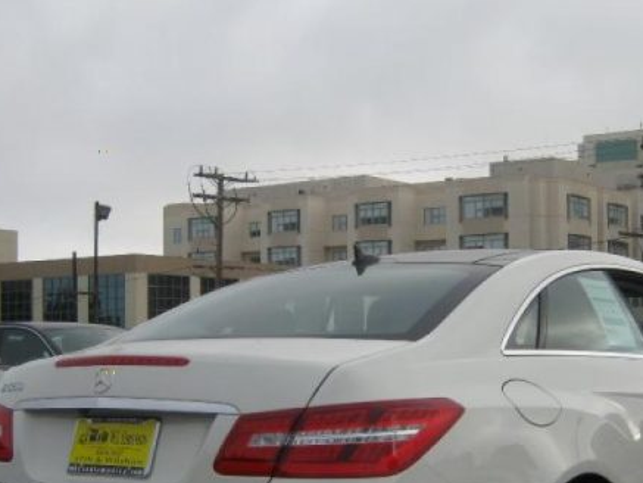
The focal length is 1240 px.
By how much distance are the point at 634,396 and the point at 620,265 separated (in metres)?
0.72

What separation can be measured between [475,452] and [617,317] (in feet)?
4.65

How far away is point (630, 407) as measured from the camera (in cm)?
439

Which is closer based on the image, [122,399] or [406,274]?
[122,399]

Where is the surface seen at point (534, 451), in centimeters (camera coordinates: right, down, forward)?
(66, 65, 379)

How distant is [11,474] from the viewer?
4.10 meters

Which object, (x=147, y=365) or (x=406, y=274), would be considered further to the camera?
(x=406, y=274)

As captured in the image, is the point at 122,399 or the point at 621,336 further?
the point at 621,336

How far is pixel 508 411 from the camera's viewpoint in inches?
150

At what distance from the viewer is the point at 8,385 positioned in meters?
4.32

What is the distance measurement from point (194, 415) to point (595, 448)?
134 centimetres

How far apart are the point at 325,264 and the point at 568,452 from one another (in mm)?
1766

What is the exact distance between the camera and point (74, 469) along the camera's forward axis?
12.8 feet

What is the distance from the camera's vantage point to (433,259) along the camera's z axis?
4.81 metres

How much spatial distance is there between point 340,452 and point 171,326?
4.54 feet

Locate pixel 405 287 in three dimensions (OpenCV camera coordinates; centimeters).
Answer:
(30, 17, 448)

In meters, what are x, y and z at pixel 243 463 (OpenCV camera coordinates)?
(-0.22, 0.64, 3.56)

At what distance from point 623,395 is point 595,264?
2.21 feet

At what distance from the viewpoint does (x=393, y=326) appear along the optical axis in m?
4.12

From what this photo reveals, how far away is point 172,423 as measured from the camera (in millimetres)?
3745

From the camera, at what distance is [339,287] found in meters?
4.66
